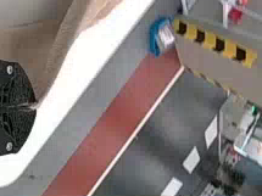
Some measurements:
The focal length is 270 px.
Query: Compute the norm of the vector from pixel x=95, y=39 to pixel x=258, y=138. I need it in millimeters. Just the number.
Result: 13432
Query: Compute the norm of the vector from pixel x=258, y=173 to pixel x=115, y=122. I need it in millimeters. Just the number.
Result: 12817
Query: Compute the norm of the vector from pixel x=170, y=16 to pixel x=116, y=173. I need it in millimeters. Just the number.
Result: 2020
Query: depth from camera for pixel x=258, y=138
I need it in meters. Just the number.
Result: 12.390
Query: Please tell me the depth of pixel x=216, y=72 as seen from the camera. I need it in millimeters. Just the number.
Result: 2682
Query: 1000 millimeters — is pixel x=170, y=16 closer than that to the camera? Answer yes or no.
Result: No
